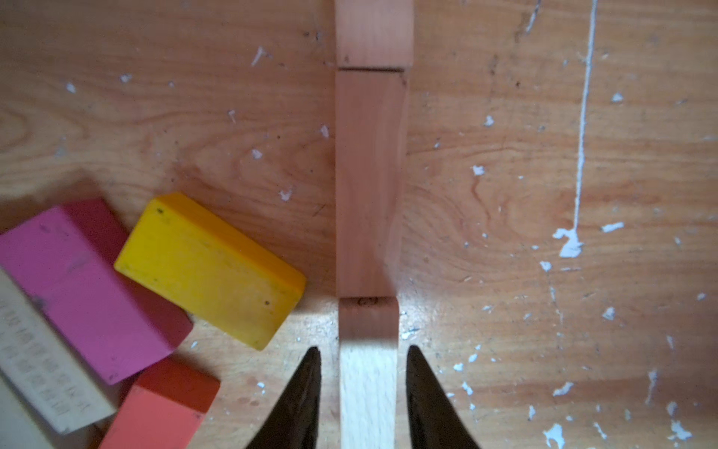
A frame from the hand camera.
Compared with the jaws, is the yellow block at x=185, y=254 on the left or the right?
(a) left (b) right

a

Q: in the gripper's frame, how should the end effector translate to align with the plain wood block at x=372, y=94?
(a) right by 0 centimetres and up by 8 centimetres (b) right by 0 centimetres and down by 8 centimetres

a

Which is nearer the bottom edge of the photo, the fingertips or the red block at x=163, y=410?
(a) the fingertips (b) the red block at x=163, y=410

b

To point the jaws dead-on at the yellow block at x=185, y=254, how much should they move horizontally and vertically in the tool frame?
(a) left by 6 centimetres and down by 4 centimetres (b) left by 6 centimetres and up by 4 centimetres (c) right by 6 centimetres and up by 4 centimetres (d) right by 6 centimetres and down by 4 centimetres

b

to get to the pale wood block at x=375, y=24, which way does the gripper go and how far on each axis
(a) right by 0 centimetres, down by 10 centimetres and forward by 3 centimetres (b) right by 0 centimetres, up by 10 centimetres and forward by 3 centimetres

b

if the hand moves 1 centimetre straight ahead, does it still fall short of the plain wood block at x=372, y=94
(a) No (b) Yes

b

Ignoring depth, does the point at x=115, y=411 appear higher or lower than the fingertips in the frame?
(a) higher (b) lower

b

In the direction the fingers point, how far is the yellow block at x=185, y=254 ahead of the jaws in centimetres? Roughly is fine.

1 centimetre

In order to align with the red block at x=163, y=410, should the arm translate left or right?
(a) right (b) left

b

